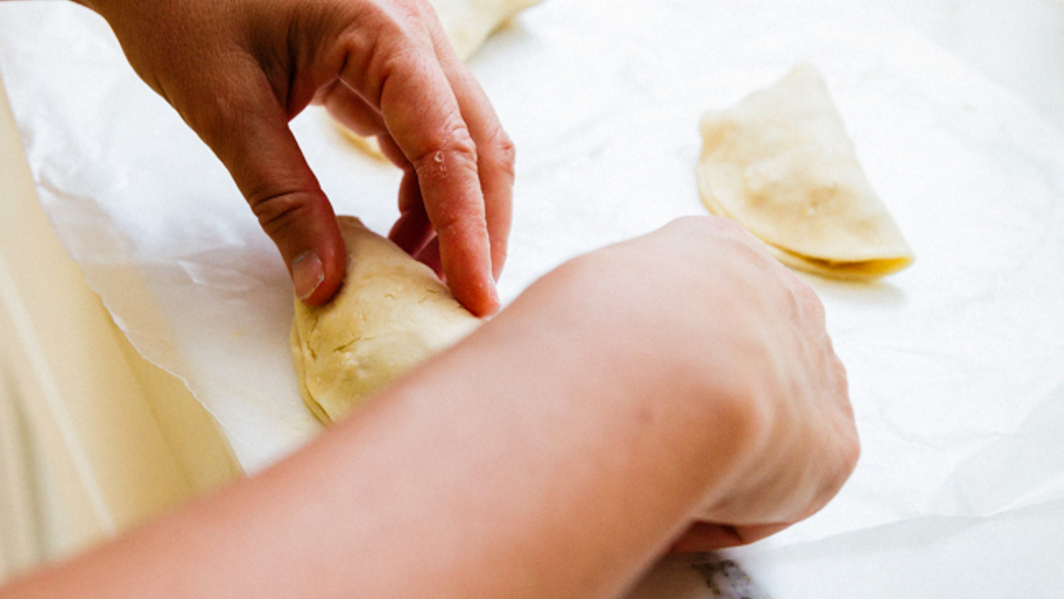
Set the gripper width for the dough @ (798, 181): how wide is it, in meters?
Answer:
Roughly 0.054 m.
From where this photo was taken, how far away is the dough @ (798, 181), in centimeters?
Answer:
Close to 47.7 cm.
